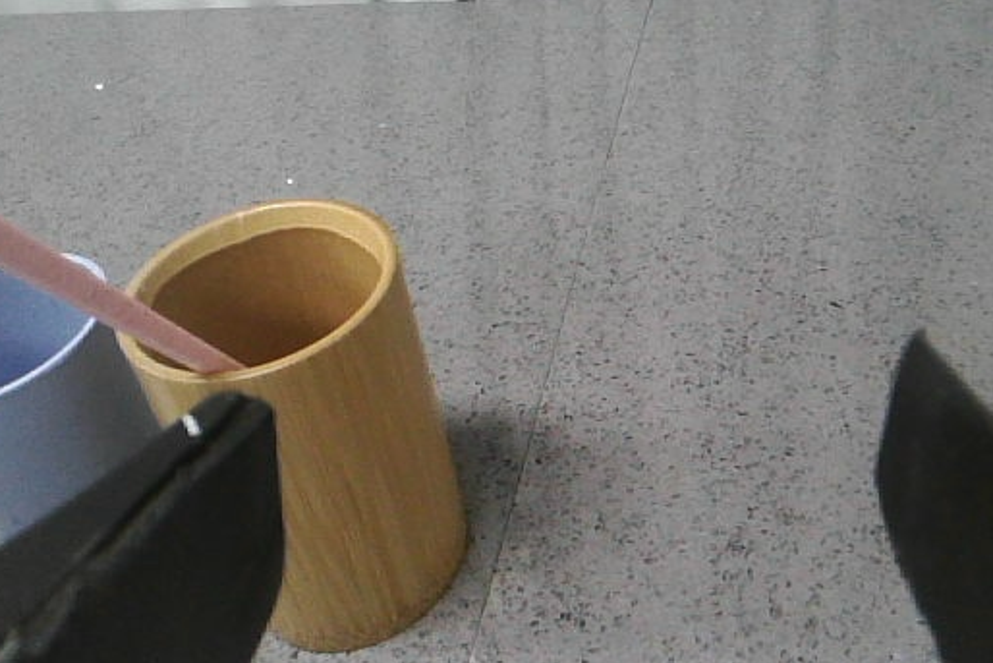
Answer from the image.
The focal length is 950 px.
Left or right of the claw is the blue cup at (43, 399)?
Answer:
Left, that's it.
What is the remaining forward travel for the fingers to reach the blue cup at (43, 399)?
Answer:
Roughly 6.3 inches ahead of the tips.
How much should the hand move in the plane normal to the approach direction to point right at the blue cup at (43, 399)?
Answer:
The gripper should go 6.5 inches left and 3.7 inches down.
